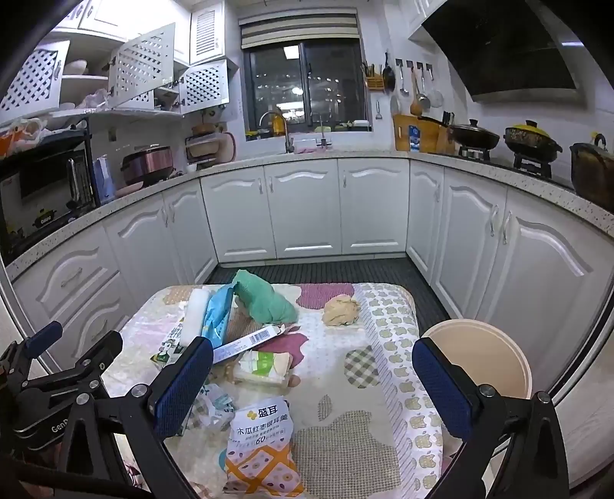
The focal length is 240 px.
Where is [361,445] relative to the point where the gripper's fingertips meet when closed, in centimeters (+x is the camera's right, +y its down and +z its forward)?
(5.6, 15.2, 7.3)

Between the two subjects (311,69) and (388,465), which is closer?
(388,465)

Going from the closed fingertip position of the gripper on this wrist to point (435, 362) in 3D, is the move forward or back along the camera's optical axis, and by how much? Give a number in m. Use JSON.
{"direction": "back", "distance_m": 0.047}

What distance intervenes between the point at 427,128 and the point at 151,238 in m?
1.870

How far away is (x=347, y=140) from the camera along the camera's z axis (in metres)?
1.710

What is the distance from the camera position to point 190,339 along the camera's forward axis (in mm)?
287

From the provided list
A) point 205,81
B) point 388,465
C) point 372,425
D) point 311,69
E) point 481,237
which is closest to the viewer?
point 388,465

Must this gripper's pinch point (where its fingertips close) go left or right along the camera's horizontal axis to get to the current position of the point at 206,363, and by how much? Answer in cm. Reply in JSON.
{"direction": "left", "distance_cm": 4.8}

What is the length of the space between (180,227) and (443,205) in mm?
1387

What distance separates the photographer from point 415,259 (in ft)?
4.673

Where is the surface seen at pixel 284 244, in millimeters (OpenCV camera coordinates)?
(-172, -194, 1620)

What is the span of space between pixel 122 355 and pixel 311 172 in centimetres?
134.7

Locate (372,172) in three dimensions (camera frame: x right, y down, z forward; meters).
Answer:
(0.396, -0.620, 1.346)

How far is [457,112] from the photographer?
1.163 meters

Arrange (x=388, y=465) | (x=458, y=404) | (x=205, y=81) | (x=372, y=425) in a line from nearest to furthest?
(x=458, y=404)
(x=388, y=465)
(x=372, y=425)
(x=205, y=81)

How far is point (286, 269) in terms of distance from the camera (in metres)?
1.624

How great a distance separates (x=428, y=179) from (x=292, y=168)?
797 mm

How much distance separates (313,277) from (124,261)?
3.584 feet

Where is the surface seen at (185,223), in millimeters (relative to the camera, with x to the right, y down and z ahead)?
(-728, -287, 1245)

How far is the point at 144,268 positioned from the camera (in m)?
0.870

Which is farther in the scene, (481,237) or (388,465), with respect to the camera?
(481,237)

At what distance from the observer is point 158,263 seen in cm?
97.9

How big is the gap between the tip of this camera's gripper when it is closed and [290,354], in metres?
0.201

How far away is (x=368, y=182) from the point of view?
137.9cm

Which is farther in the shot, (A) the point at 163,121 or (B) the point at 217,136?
(B) the point at 217,136

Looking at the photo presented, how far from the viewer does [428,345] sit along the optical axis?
0.093m

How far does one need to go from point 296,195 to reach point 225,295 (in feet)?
4.129
